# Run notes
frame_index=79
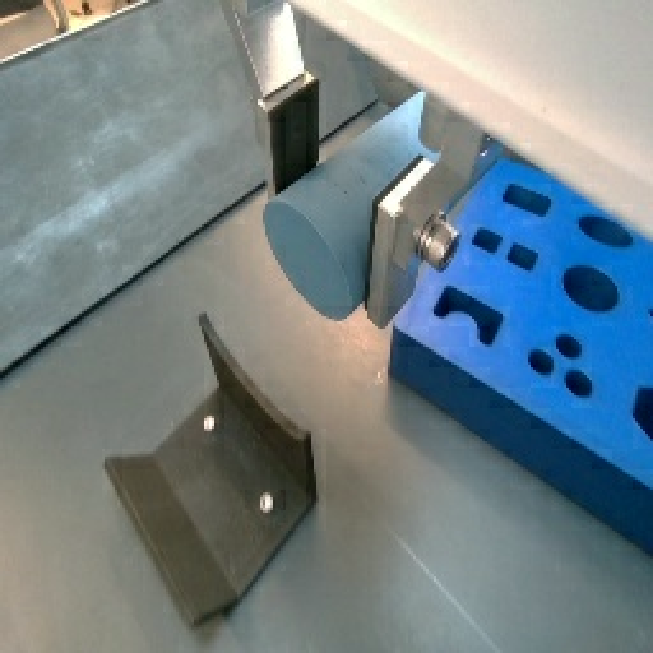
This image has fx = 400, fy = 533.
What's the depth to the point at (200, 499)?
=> Around 30.5 cm
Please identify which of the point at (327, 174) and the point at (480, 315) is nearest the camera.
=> The point at (327, 174)
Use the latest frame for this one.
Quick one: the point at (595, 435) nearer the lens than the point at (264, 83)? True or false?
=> False
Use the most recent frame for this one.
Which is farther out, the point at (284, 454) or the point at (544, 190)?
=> The point at (544, 190)
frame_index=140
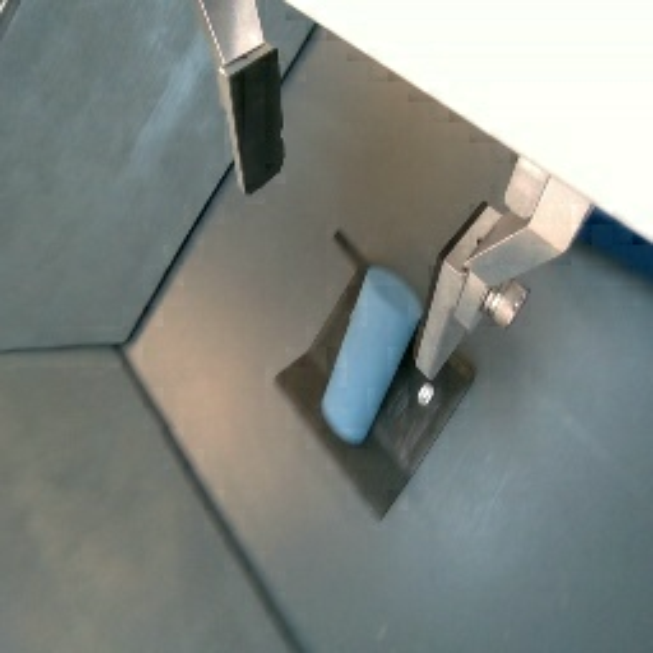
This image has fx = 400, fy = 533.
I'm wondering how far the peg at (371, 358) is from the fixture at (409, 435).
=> Around 7.5 cm
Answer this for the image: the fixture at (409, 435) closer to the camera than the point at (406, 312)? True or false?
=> False
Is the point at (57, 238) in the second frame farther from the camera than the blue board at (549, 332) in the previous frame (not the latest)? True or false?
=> True
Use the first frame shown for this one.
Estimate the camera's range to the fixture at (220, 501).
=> Around 30.4 cm
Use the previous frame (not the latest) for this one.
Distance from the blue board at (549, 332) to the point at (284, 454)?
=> Around 21.8 cm
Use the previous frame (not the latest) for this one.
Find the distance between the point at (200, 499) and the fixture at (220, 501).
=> Around 1.6 cm
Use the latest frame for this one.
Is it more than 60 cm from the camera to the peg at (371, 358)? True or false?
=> False
